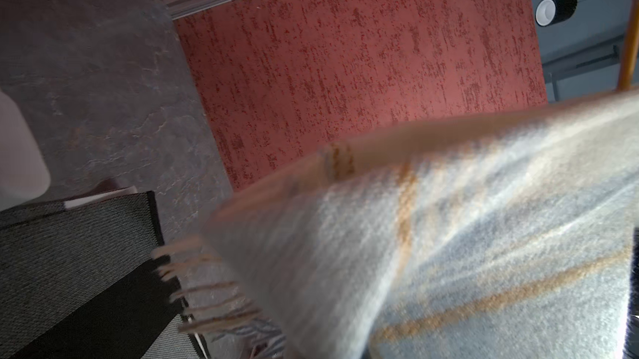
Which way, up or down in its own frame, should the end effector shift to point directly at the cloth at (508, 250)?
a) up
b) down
a
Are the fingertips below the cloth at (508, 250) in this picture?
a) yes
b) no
a
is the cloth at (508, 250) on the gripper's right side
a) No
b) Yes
b
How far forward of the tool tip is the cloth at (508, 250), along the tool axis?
0.3 inches.
